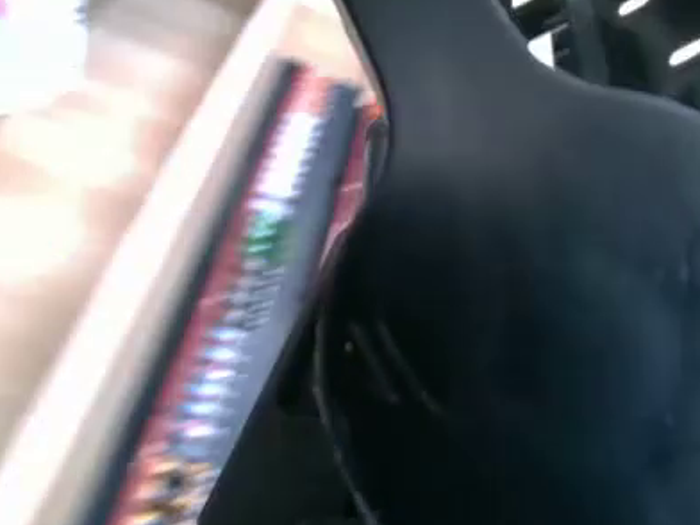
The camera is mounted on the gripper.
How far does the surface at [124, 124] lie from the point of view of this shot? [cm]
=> 77.7 centimeters
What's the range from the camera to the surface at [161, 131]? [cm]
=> 79.2 centimeters
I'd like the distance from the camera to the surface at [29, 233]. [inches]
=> 25.7 inches
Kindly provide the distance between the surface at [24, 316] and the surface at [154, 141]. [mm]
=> 278 millimeters
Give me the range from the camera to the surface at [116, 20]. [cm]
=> 87.7 centimeters
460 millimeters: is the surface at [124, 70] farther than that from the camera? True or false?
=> true
